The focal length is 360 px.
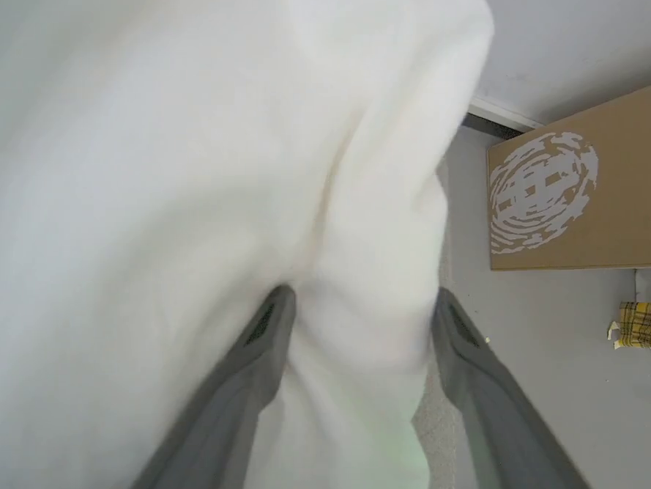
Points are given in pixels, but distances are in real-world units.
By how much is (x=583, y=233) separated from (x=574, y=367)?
0.393m

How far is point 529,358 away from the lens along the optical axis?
2.176 ft

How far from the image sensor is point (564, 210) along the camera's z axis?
52.4 cm

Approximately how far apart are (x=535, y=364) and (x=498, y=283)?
0.191 meters

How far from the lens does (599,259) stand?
47.9cm

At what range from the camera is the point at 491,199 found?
2.140ft

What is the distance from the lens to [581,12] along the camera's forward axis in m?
0.381

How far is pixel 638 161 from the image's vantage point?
437mm

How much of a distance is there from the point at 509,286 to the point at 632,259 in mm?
235

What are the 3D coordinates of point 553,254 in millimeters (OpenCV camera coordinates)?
(361, 15, 536)

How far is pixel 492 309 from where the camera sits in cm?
63.5

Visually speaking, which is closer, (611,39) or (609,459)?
(611,39)

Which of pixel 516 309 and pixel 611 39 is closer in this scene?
pixel 611 39

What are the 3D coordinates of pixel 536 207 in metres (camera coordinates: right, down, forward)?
(0.350, -0.061, 0.567)

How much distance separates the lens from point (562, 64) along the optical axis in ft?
1.571

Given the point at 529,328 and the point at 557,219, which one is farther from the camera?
the point at 529,328

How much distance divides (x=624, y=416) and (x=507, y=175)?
2.238ft

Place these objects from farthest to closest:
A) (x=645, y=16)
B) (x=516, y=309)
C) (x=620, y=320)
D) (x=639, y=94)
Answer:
(x=620, y=320)
(x=516, y=309)
(x=639, y=94)
(x=645, y=16)

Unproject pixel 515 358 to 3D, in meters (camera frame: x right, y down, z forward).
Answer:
(0.361, 0.217, 0.648)

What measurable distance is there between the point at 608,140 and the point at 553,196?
0.353 feet

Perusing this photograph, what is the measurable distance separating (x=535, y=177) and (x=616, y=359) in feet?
1.857

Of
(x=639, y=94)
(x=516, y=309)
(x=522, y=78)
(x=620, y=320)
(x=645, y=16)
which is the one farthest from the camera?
(x=620, y=320)

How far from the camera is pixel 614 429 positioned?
758mm
